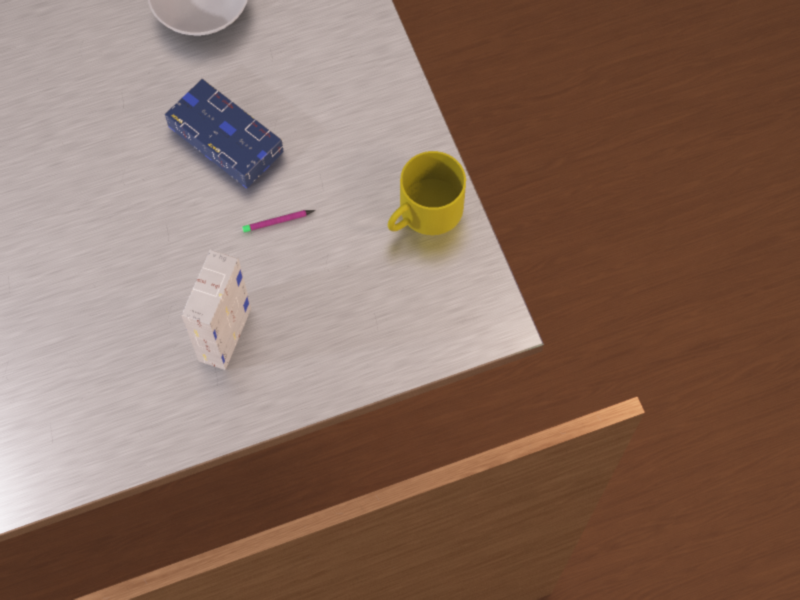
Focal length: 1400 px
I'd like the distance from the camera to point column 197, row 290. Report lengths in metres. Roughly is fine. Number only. 1.8
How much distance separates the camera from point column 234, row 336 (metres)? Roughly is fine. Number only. 1.9
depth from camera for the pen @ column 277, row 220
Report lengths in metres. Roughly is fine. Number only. 2.0
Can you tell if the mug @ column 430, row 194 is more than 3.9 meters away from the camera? no
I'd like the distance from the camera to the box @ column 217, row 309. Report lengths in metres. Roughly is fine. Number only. 1.8
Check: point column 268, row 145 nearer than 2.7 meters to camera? yes
